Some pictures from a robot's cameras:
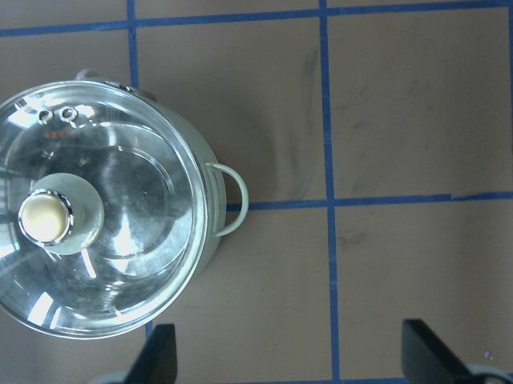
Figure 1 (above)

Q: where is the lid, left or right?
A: left
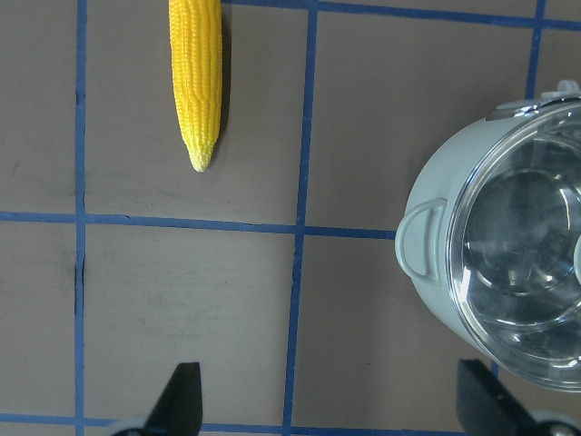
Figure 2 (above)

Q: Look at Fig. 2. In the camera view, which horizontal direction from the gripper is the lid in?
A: right
